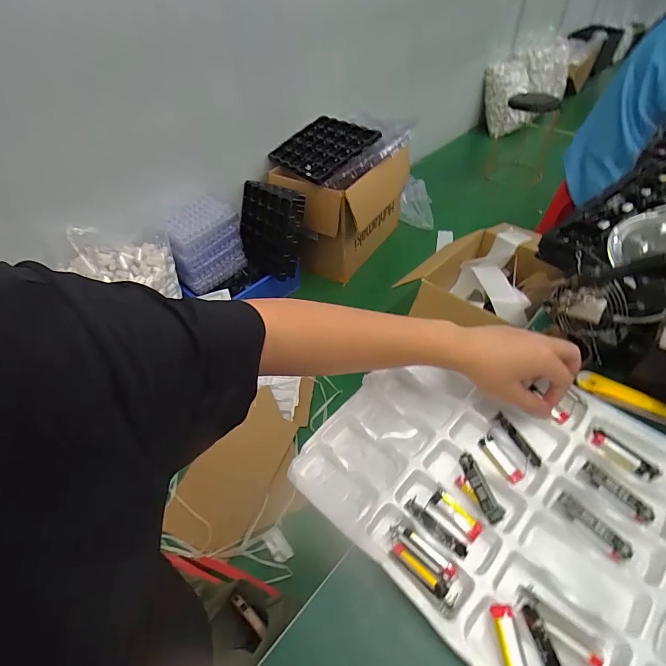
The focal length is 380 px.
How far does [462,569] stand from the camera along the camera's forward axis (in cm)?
35.1

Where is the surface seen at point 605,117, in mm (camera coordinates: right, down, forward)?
(1107, -874, 1540)

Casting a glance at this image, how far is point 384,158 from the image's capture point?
5.431ft

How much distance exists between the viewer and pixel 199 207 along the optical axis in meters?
1.43

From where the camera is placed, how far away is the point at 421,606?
328mm

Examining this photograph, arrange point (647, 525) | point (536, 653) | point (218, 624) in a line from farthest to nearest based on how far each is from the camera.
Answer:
point (218, 624), point (647, 525), point (536, 653)

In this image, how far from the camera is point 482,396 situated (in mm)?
472

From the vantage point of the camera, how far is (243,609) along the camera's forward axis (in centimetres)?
48.3

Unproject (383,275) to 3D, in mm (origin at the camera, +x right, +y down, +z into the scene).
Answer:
(291, -330, 2169)

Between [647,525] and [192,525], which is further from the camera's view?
[192,525]

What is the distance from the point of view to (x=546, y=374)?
40.7cm

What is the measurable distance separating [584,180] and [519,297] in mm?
815

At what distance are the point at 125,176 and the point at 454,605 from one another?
1.50m

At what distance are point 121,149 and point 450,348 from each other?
135.3cm

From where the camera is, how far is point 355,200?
64.25 inches

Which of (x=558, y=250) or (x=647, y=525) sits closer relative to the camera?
(x=647, y=525)

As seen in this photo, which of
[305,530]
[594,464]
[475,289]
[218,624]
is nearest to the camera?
[594,464]

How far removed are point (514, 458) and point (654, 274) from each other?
23.8 cm

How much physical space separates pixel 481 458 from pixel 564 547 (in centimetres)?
10.7

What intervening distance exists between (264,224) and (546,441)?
5.114 feet

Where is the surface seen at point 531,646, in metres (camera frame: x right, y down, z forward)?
(0.165, 0.261, 0.316)

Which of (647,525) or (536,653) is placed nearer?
(536,653)

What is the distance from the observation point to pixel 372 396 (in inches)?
19.54
